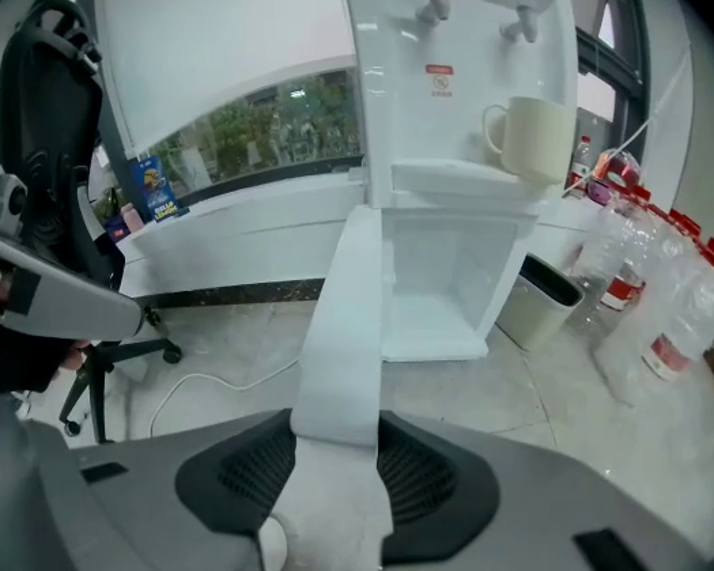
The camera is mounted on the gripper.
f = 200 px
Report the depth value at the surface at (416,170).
Approximately 23.7 cm

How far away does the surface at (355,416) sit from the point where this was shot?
Approximately 8.9 cm

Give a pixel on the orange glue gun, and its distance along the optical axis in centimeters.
No orange glue gun visible

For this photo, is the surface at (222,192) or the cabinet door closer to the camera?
The cabinet door

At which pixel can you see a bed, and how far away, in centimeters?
No bed visible

